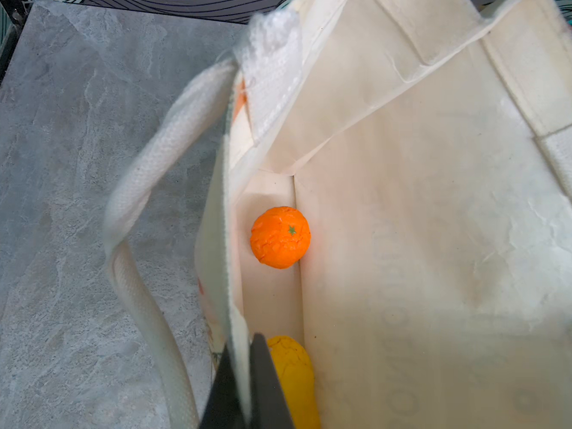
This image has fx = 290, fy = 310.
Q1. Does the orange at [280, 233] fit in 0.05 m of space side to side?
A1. no

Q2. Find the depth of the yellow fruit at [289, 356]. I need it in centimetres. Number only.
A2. 28.6

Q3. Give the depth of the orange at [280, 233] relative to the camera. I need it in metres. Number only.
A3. 0.322

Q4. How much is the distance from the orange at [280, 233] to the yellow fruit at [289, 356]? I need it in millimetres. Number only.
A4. 114

